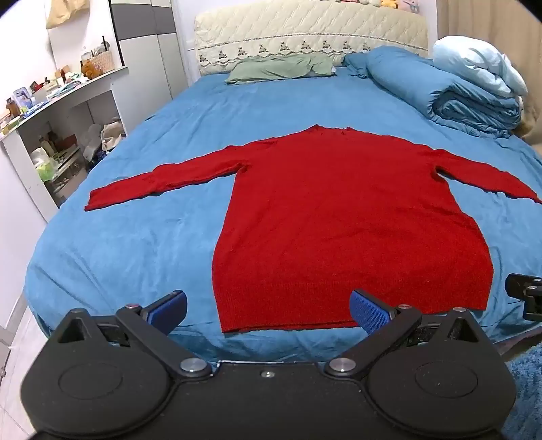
1. The spot at (269, 282) — depth? Answer in a sentence.
In this image, the depth of the spot at (269, 282) is roughly 11.8in.
2. Determine whether the spot at (344, 257) or the spot at (232, 324) is closer to the camera. Answer in a sentence.
Measured from the camera, the closer of the spot at (344, 257) and the spot at (232, 324) is the spot at (232, 324).
3. How far from the camera would you say the spot at (91, 291) is? Answer in a sentence.
The spot at (91, 291) sits 12.2in from the camera.
